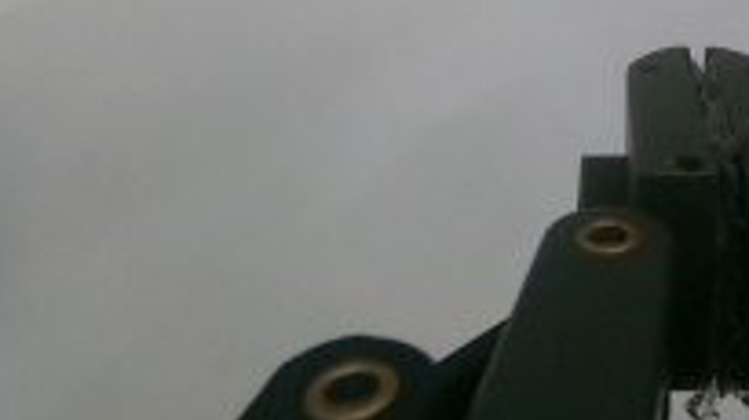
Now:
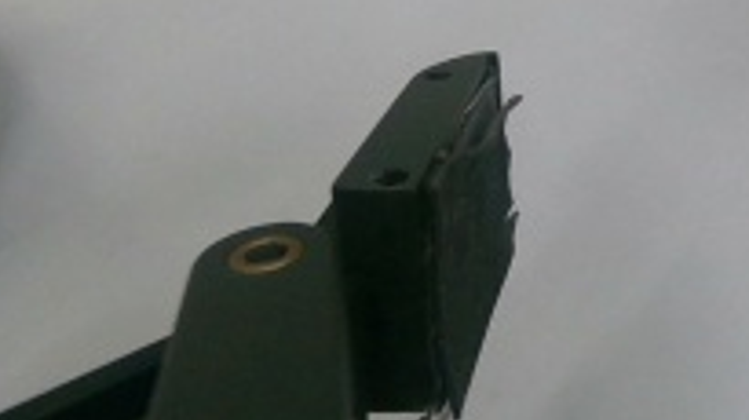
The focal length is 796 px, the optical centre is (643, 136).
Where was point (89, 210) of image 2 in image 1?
[7, 306]
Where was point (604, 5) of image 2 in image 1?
[607, 65]
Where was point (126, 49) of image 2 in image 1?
[62, 105]
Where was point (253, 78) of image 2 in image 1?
[210, 144]
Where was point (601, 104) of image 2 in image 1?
hidden
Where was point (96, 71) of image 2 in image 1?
[26, 132]
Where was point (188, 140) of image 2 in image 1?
[130, 220]
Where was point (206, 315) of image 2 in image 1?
on the gripper
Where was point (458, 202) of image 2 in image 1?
on the gripper
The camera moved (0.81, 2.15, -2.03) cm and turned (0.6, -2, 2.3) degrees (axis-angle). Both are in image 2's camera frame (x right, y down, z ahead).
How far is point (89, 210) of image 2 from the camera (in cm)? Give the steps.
Match in image 1: (7, 306)
Lens distortion: too large to triangulate
Depth ≈ 16.7 cm
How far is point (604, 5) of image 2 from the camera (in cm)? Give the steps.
Match in image 1: (607, 65)
Lens distortion: small
Without the rotation = (607, 65) rotated by (-0.6, 2, -2.3) degrees = (632, 74)
Shift in y = 74 − 5 = 69 px
Pixels from centre = 74 − 136 = -62 px
Depth = (focal length × move down − pixels from centre × move ahead) ÷ shift = (796 × 2.15 − (-62) × (-2.03)) ÷ 69 = (1711.4 − 125.86) ÷ 69 = 1585.54 ÷ 69 = 23.0 cm
